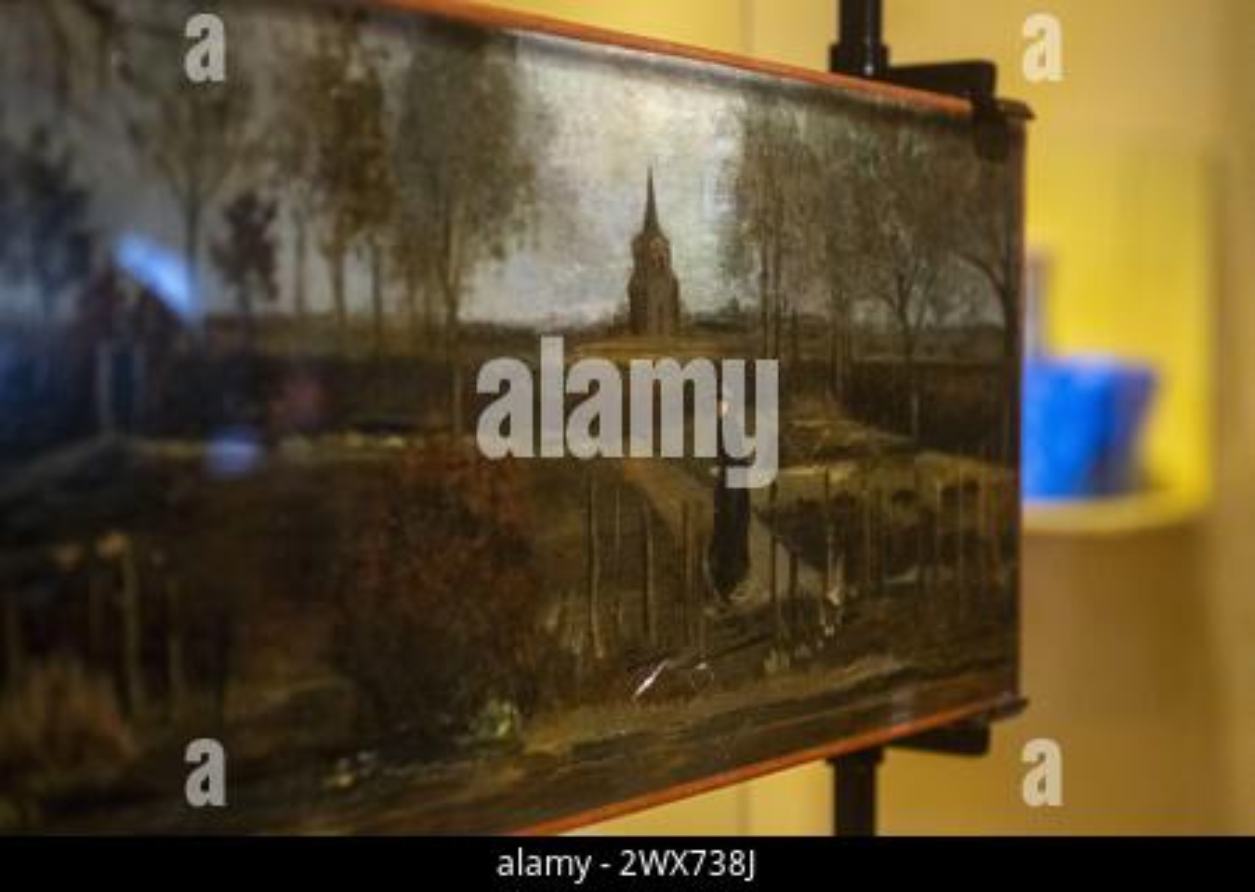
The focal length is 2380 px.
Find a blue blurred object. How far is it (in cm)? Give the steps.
Location: (1083, 425)
Opposite edges: (1058, 497), (1105, 358)
Apparent span = √((1105 − 1058)² + (497 − 358)²) = 147 px
Real span ≈ 23.0 cm
Depth = focal length × real span / apparent span = 2380 × 23.0 / 147 = 372.4 cm
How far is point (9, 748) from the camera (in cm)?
184.8
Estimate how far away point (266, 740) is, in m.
1.946
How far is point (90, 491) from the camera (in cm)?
186.4
